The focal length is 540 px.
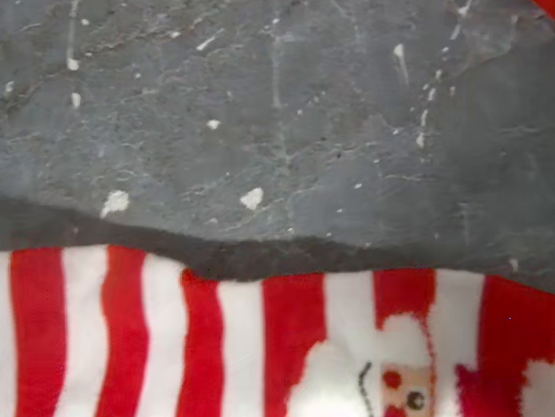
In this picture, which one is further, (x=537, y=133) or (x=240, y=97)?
(x=240, y=97)

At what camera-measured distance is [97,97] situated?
198 millimetres

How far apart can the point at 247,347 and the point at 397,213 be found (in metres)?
0.060

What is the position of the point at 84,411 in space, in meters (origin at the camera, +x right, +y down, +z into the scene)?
(-0.061, 0.060, 0.185)

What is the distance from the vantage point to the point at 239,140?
0.180 m

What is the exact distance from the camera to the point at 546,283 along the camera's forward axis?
0.491ft

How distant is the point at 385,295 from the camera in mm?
157

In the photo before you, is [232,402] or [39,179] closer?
[232,402]

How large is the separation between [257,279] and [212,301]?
0.052ft

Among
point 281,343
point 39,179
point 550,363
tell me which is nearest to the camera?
point 550,363

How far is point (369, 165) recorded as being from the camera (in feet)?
0.545

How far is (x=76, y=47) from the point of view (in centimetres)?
20.1

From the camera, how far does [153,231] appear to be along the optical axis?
0.192 m

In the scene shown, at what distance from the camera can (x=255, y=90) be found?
178 mm

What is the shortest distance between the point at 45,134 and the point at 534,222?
17.1 centimetres

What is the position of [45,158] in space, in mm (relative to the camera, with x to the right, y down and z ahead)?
(-83, -18, 206)

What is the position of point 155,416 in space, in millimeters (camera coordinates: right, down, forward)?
(-37, 60, 179)

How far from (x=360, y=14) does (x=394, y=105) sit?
1.16 inches

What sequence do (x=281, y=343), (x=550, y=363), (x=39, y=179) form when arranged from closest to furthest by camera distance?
(x=550, y=363)
(x=281, y=343)
(x=39, y=179)

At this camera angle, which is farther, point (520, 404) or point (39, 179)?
point (39, 179)

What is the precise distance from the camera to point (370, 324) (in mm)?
157

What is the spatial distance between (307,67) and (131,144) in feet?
0.222

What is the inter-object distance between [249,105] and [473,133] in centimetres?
7.3
